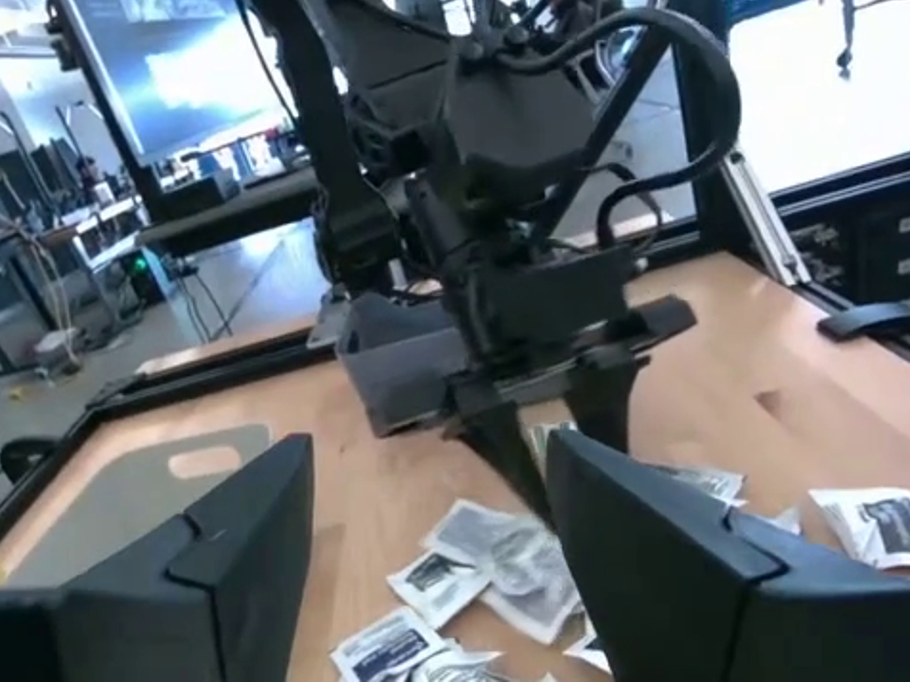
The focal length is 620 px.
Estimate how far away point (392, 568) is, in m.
0.371
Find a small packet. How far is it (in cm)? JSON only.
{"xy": [394, 642], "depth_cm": 31.3}
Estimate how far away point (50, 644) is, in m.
0.036
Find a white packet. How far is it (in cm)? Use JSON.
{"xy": [436, 585], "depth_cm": 34.0}
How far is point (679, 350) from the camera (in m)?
0.481
